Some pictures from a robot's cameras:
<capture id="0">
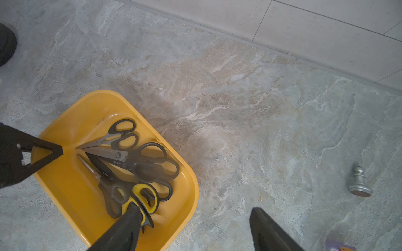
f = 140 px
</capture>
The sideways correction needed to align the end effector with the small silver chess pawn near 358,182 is 0.302 m right.
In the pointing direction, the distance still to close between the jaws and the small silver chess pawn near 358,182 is 0.135 m.
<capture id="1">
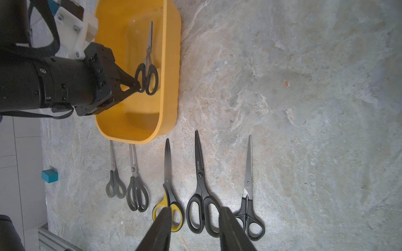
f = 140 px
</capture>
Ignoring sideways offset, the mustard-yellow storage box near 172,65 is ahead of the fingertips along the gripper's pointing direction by 0.184 m.
